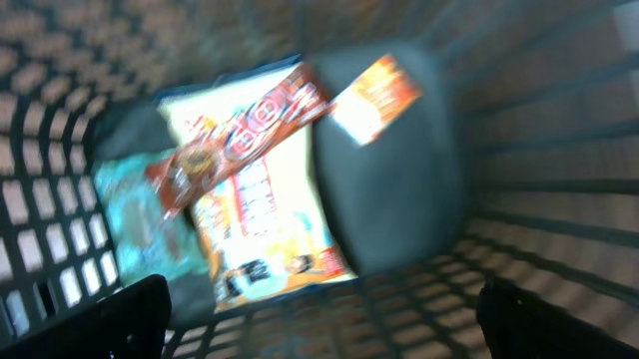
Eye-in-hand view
Operator question: is the packet at 241,139 to the gripper's left in this view? (yes/no)
Yes
Give the along-axis distance from the fingertip plane to the packet at 241,139. Tell me briefly.
8 inches.
